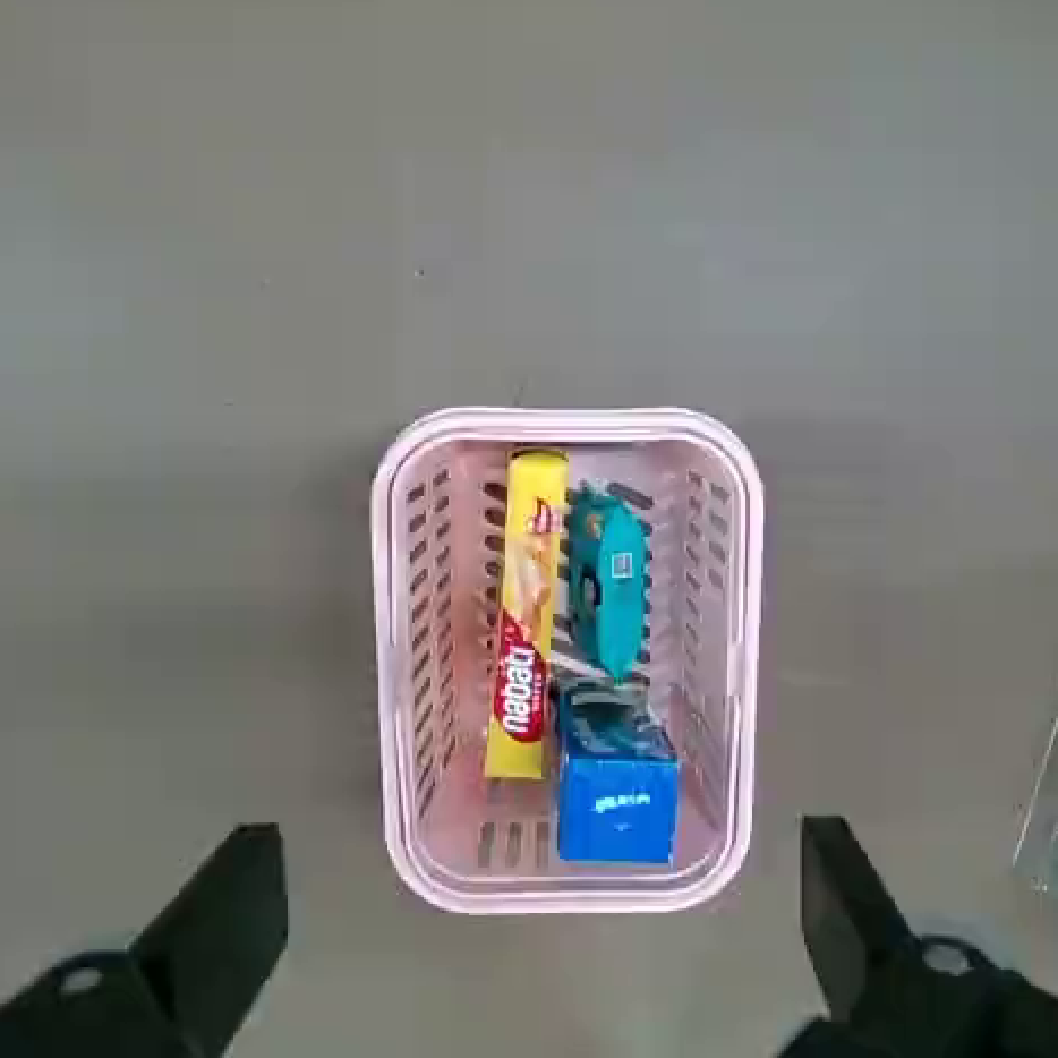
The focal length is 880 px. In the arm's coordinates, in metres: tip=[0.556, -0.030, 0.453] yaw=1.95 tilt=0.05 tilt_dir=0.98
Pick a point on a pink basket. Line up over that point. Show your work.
Pink basket: pixel (397, 721)
Going straight down, the gripper lands at: (571, 498)
Error right in the picture ~ -0.093 m
Error up in the picture ~ -0.098 m
Picture right, in the arm's axes = (cos(yaw), sin(yaw)) = (cos(1.95), sin(1.95)) = (-0.370, 0.929)
Picture up, in the arm's axes = (-sin(yaw), cos(yaw)) = (-0.929, -0.370)
Move = error right * picture right + error up * picture up = -0.093 * (-0.370, 0.929) + (-0.098) * (-0.929, -0.370) = (0.125, -0.050) m
New position = tip + move = (0.556, -0.030) + (0.125, -0.050) = (0.681, -0.080) m
Distance to move = sqrt(0.125**2 + (-0.050)**2) = 0.135 m
Lined up already (within 0.02 m)? 0.135 >= 0.02, so no
